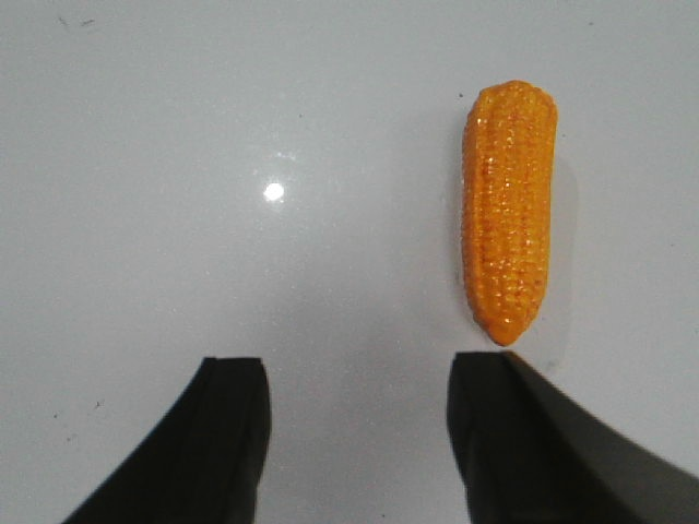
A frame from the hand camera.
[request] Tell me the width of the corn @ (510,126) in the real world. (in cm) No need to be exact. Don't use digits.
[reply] four centimetres
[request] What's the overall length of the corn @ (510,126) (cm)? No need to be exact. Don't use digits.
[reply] thirteen centimetres
